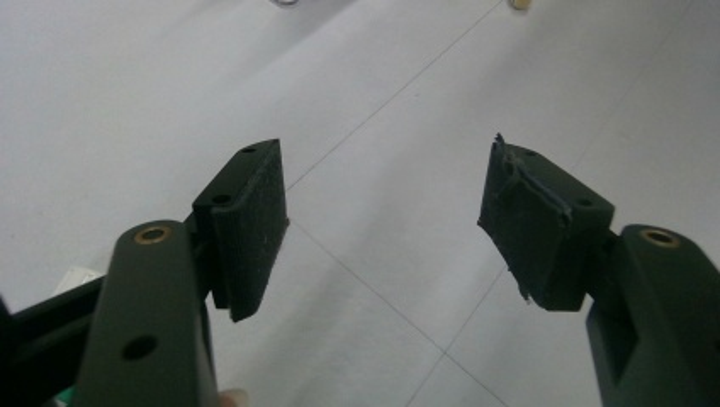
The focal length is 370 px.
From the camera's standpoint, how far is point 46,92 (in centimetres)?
19.0

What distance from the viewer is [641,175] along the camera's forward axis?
17.3cm

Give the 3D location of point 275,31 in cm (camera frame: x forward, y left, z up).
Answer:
(21.5, 4.9, 10.1)

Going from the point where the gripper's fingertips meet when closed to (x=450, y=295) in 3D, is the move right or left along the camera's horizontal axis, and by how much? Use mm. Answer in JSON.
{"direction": "right", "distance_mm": 31}

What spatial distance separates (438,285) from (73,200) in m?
0.16

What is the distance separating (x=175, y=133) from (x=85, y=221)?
5.5 cm

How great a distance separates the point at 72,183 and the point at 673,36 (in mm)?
336

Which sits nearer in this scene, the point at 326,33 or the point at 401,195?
the point at 401,195

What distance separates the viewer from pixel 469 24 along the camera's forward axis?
221mm

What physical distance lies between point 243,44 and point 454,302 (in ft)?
0.58

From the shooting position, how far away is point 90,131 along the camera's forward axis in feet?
0.59

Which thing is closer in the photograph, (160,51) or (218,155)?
(218,155)

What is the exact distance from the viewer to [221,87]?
0.19 m

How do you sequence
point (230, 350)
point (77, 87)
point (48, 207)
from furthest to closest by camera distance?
point (77, 87) > point (48, 207) > point (230, 350)

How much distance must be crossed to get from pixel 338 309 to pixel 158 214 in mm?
88

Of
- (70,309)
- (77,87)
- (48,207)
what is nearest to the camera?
(70,309)

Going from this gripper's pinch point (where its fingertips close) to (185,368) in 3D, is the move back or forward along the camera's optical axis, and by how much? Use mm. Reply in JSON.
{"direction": "back", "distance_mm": 56}

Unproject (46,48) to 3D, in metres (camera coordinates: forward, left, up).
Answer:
(0.205, 0.176, 0.087)

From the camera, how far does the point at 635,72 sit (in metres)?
0.21

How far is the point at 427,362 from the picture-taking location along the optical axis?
133 mm

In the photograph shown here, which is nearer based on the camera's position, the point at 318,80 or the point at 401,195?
the point at 401,195

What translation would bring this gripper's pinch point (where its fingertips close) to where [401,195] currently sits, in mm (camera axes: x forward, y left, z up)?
(58, -14, -1)

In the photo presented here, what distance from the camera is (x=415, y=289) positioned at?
0.478 feet

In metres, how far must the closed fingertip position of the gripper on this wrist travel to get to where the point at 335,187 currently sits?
0.06

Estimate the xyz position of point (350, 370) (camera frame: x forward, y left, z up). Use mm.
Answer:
(132, 3, -60)

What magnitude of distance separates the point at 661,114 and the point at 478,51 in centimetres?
10.1

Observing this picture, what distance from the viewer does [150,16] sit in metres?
0.22
